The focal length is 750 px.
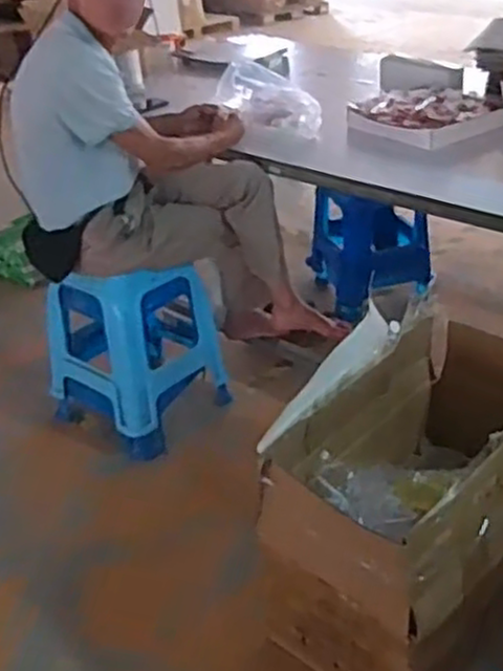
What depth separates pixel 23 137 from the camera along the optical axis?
71.73 inches

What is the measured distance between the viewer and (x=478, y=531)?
130.6 cm

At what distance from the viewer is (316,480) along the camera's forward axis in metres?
1.57

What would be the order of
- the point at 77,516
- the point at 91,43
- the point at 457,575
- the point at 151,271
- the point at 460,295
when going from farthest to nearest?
the point at 460,295 > the point at 77,516 > the point at 151,271 > the point at 91,43 > the point at 457,575

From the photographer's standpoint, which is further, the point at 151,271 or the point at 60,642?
the point at 151,271

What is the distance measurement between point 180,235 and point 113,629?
0.92 m

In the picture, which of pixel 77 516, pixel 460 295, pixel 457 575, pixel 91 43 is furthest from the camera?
pixel 460 295

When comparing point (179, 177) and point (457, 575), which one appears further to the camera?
point (179, 177)

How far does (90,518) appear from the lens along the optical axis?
83.90 inches

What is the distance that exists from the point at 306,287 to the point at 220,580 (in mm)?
1565

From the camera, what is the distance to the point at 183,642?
5.208 feet

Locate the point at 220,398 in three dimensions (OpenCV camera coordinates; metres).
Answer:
(-0.083, 0.187, 2.336)

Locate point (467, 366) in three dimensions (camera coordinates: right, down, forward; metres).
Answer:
(0.499, 0.070, 1.670)

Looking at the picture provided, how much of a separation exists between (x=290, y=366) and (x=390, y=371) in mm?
617

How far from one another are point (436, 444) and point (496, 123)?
0.92 m

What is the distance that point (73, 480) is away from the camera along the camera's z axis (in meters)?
2.23

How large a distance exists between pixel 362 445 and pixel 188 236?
2.296 feet

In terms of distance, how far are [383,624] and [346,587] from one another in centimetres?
8.6

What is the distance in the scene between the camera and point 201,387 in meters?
2.32

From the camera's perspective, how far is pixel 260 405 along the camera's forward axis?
2.33 m

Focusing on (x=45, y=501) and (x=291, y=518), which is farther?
(x=45, y=501)

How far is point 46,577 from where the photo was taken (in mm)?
2056

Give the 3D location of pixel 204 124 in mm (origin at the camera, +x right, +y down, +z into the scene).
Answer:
(-129, -620, 2189)
